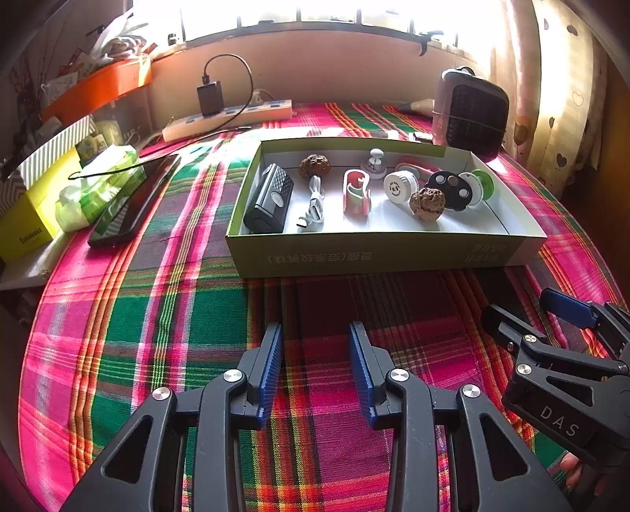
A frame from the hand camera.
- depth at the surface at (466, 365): 4 inches.
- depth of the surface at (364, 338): 4 inches.
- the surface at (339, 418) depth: 4 inches.
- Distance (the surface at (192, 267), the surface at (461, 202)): 9 inches.
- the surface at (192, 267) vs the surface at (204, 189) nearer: The surface at (192, 267).
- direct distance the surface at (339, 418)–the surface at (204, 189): 9 inches.
